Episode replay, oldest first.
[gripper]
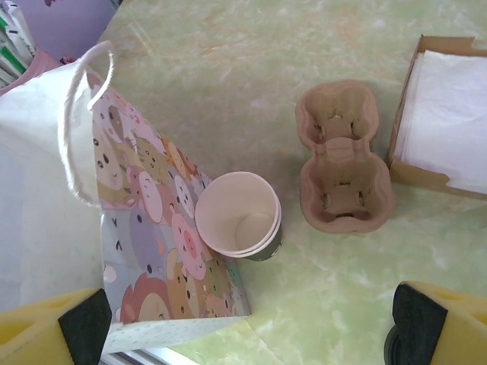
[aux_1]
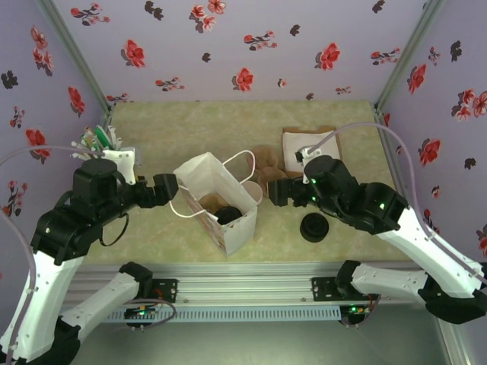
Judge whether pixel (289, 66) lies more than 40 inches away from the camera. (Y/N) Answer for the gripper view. N
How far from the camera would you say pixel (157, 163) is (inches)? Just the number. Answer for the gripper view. 11.3
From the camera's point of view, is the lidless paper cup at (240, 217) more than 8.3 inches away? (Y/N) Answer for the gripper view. Y
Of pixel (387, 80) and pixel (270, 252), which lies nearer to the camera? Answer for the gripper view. pixel (270, 252)
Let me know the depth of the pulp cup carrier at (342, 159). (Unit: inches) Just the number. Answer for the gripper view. 14.6
